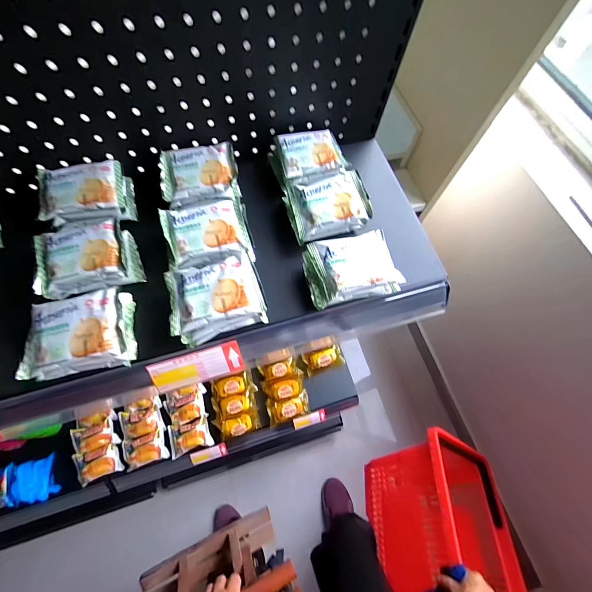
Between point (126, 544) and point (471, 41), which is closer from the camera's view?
point (471, 41)

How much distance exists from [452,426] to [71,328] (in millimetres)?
1258

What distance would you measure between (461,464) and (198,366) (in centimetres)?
82.9

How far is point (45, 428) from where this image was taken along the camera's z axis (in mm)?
736

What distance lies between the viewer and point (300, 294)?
0.34 metres

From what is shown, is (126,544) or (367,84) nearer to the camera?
(367,84)

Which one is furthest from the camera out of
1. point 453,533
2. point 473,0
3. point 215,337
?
point 453,533

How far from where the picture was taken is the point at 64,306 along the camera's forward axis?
0.28 meters

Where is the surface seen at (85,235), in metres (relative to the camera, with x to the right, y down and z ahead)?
(-0.218, -0.063, 0.311)

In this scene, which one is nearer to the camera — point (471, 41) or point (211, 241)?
point (211, 241)

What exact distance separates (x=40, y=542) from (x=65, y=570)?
153 millimetres

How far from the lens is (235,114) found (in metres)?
0.35

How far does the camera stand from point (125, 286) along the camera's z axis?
326mm

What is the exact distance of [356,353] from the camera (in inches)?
73.32

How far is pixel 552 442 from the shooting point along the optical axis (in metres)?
0.82

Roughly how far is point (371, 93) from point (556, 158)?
51.7cm

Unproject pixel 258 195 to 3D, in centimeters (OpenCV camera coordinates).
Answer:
(-4.9, -12.9, 38.8)

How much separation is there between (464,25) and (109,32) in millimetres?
659

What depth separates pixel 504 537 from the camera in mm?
732

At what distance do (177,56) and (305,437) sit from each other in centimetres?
123.6

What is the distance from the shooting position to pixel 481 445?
3.407ft

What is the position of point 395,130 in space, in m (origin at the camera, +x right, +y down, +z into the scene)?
(0.240, -0.397, 0.721)

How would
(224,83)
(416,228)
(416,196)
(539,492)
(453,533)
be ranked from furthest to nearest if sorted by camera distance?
(539,492) > (416,196) > (453,533) > (416,228) > (224,83)
